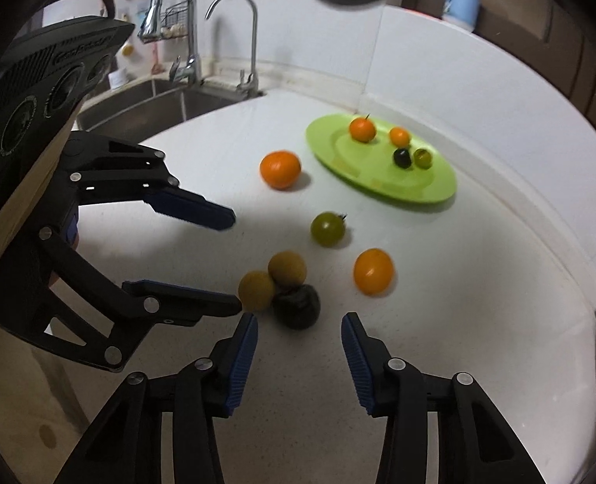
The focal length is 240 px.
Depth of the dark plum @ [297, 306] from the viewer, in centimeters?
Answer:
Roughly 14.1 cm from the viewpoint.
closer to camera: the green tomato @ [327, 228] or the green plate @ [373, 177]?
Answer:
It looks like the green tomato is nearer.
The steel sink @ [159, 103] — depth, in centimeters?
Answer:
It's 52.7 cm away.
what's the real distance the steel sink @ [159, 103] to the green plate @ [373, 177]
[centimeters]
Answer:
Around 64.5 cm.
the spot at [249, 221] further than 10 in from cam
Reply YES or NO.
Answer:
NO
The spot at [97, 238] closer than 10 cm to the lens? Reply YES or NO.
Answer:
NO
